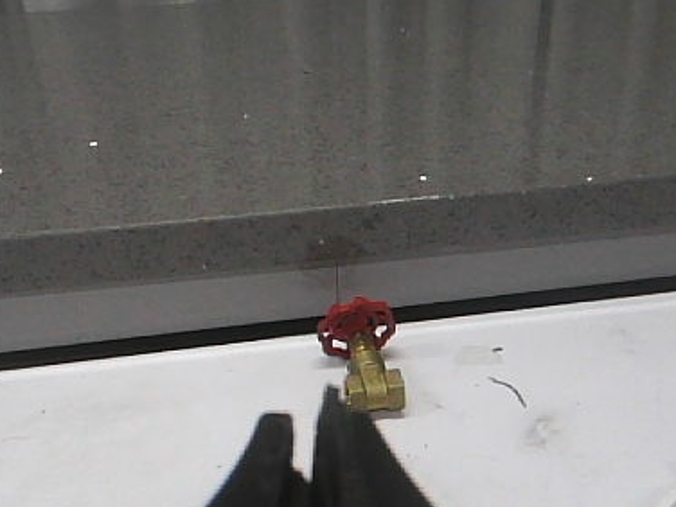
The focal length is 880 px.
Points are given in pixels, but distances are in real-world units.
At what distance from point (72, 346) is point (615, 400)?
0.354 metres

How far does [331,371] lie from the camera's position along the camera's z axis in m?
0.573

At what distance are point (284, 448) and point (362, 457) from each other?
0.011m

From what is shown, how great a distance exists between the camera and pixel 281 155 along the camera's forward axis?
654mm

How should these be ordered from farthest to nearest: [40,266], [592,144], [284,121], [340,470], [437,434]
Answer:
[284,121] > [592,144] > [40,266] > [437,434] > [340,470]

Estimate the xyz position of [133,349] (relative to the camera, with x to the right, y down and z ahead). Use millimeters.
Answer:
(-140, 66, 599)

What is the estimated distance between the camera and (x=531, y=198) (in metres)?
0.593

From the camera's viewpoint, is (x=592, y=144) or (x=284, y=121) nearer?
(x=592, y=144)

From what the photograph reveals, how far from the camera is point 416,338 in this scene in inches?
23.87

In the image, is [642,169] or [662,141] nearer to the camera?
[642,169]

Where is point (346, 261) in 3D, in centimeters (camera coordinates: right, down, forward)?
(0.5, 0.6, 59.5)

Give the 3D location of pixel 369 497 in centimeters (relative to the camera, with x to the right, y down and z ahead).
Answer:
(0.3, 2.7, 9.6)

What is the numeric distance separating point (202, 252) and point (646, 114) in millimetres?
380

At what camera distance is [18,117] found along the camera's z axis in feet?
2.428

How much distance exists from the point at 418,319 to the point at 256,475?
530 mm

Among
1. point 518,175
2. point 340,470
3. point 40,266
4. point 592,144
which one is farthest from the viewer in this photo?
point 592,144

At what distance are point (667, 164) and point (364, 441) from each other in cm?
56.4

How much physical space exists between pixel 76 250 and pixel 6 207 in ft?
0.217

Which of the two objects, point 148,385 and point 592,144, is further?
point 592,144

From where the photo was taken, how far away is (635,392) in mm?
549

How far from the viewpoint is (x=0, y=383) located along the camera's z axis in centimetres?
56.6

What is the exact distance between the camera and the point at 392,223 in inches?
23.04

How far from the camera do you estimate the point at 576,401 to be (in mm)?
541
